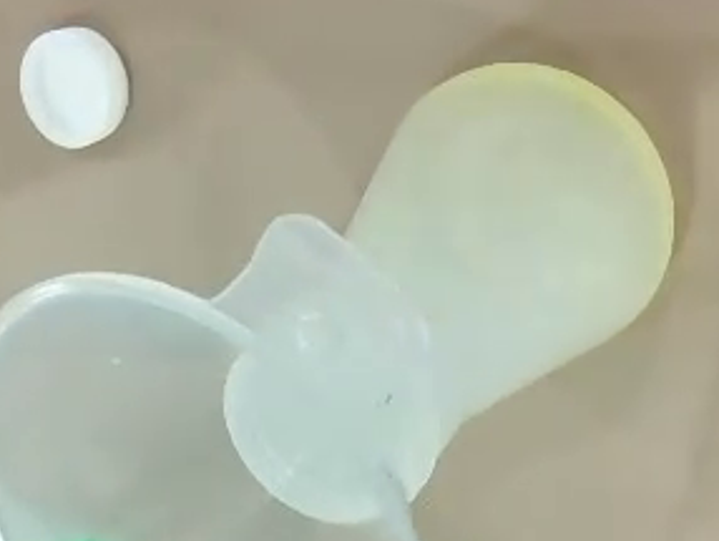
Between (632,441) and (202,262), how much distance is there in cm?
19.8

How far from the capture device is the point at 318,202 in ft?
1.19

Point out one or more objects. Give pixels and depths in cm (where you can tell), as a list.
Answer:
- funnel (219, 471)
- solution (607, 142): 28.0 cm

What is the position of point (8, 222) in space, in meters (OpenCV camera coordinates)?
(-0.179, -0.027, 0.443)

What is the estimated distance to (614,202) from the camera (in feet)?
0.92

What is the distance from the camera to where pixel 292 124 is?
35.3 centimetres

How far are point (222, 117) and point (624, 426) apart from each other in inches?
7.91

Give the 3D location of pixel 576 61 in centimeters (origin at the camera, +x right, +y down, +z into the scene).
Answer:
(7.4, -7.2, 29.9)

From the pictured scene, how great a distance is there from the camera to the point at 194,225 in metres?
0.39

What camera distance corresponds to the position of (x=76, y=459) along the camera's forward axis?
161 mm

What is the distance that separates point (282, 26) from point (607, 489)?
221 millimetres

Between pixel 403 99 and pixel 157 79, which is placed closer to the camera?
pixel 403 99

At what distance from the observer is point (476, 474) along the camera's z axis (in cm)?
37.5

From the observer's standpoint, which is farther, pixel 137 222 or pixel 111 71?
pixel 137 222

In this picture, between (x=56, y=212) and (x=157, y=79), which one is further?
(x=56, y=212)

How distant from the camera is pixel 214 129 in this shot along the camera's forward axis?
370 mm

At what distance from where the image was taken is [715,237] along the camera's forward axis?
29.8 centimetres
